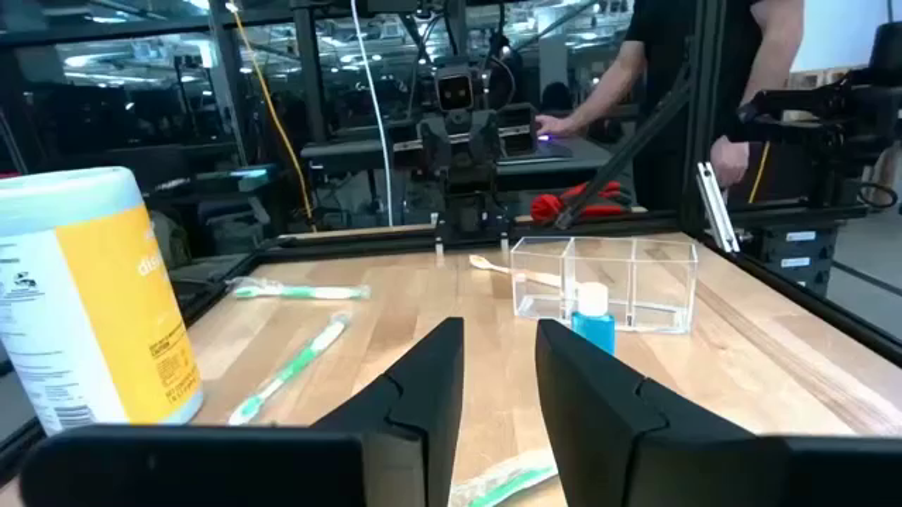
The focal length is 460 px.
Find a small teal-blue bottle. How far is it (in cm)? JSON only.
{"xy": [594, 323], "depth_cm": 36.5}
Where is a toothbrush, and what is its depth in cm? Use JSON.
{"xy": [245, 413], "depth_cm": 38.0}
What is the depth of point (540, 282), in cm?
60.7
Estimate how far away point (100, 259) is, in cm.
31.6
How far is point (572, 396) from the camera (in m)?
0.08
